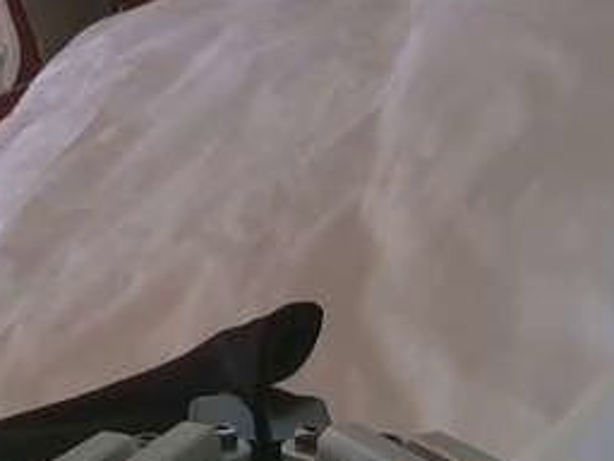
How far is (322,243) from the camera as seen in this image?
601 millimetres

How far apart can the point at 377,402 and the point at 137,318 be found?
21.0 cm

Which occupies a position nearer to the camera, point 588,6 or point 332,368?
point 332,368

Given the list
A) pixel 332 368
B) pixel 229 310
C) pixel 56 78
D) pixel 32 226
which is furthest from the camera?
pixel 56 78

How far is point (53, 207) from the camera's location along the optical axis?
0.860 metres

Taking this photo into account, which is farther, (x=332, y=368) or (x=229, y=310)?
(x=229, y=310)

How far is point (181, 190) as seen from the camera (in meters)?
0.776

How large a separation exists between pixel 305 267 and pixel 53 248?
29.5cm

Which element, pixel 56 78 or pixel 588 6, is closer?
pixel 588 6

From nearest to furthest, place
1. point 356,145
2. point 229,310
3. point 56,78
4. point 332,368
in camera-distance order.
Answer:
point 332,368
point 229,310
point 356,145
point 56,78

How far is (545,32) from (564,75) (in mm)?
83

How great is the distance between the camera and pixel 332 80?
85.0 centimetres

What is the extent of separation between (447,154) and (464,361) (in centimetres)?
19.9

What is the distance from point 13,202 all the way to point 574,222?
1.934ft

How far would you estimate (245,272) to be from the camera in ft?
1.994

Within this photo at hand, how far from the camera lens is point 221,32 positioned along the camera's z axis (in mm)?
1173

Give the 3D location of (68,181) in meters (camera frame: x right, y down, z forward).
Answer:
(-0.237, -0.049, 0.911)

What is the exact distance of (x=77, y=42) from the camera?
1568 mm

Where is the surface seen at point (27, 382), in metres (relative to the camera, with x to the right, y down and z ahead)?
(-0.183, 0.100, 0.602)

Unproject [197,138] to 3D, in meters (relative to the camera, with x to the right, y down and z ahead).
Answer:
(-0.104, -0.087, 0.878)

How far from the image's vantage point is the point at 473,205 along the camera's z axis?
1.848 ft

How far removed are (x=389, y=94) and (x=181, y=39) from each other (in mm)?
551

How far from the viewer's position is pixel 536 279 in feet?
1.596
